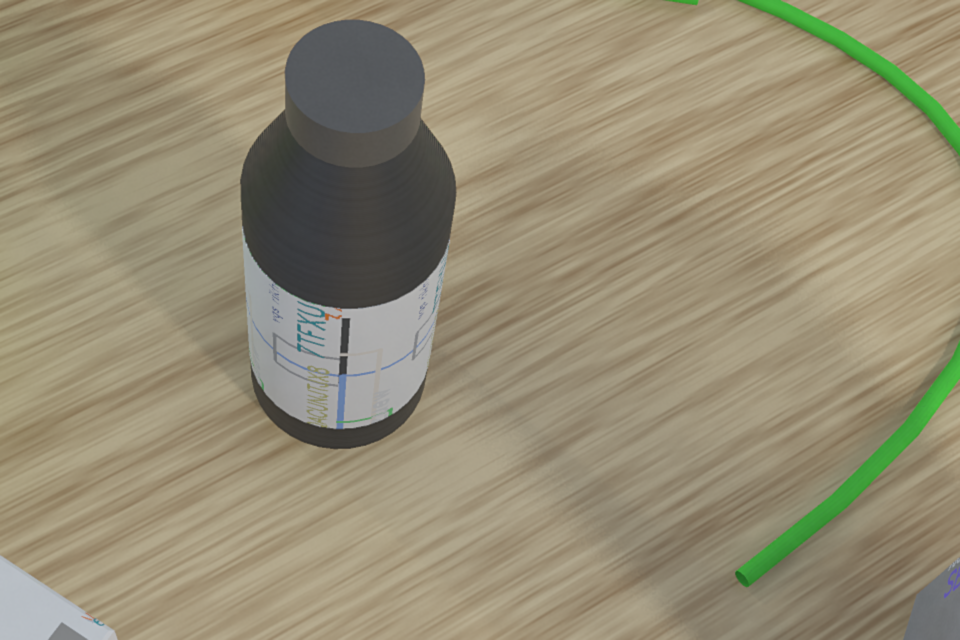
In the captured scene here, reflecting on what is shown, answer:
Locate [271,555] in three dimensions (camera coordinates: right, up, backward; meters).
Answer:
(-0.058, -0.065, -0.425)

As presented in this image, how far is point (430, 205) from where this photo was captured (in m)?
0.355

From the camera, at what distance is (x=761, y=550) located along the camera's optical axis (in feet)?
1.436

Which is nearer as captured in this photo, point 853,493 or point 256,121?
point 853,493

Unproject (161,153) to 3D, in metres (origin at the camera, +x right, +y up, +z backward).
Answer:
(-0.100, 0.052, -0.482)

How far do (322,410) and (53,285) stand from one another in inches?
3.88

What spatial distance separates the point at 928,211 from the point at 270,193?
0.811 feet

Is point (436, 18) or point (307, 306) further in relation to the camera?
point (436, 18)

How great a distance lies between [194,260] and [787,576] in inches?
7.81

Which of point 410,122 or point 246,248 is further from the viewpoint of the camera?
point 246,248

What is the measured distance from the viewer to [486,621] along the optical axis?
423 mm

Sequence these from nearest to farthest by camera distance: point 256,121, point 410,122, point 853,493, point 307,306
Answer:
point 410,122 → point 307,306 → point 853,493 → point 256,121

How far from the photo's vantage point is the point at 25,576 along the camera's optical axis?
34.0 centimetres

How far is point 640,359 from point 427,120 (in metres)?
0.106

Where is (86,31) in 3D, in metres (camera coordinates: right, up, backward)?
(-0.128, 0.094, -0.501)

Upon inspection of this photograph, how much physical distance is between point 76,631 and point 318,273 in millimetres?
96

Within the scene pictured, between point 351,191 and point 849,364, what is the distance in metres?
0.199

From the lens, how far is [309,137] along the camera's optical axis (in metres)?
0.328

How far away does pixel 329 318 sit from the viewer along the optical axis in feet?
1.219

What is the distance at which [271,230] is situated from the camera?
13.92 inches

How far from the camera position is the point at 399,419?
44.1 centimetres

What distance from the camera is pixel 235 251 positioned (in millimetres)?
469

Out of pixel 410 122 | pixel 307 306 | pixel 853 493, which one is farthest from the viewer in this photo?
pixel 853 493
